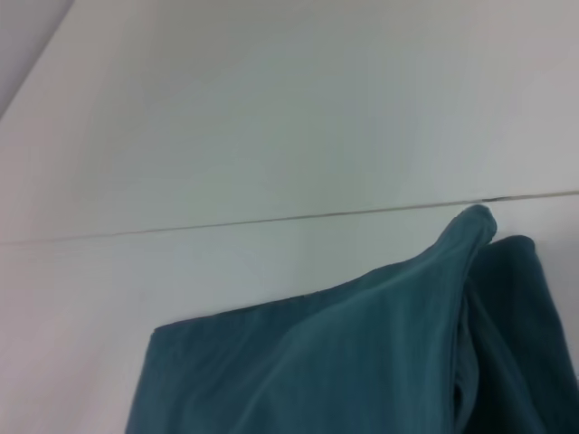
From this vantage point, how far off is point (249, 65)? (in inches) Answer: about 21.6 inches
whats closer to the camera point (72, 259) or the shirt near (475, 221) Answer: the shirt near (475, 221)
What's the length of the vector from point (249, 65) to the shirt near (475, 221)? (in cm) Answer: about 31.4 centimeters
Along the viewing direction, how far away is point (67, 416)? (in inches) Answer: about 15.7 inches
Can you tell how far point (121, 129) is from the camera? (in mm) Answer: about 601 millimeters
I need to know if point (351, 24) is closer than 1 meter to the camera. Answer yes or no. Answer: yes
